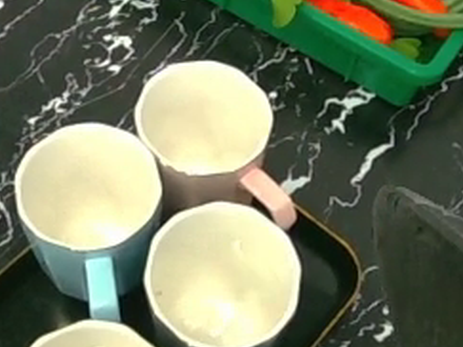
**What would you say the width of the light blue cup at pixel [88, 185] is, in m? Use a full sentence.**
The light blue cup at pixel [88, 185] measures 0.079 m across.

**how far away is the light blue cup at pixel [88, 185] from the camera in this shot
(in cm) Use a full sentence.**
In this image, the depth of the light blue cup at pixel [88, 185] is roughly 44.8 cm.

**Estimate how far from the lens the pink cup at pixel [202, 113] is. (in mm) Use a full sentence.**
The pink cup at pixel [202, 113] is at a depth of 474 mm.

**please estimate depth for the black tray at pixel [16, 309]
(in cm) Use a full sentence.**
Seen from the camera, the black tray at pixel [16, 309] lies at a depth of 49.2 cm.

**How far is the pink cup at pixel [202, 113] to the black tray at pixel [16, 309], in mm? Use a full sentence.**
The segment joining the pink cup at pixel [202, 113] and the black tray at pixel [16, 309] has a length of 179 mm.

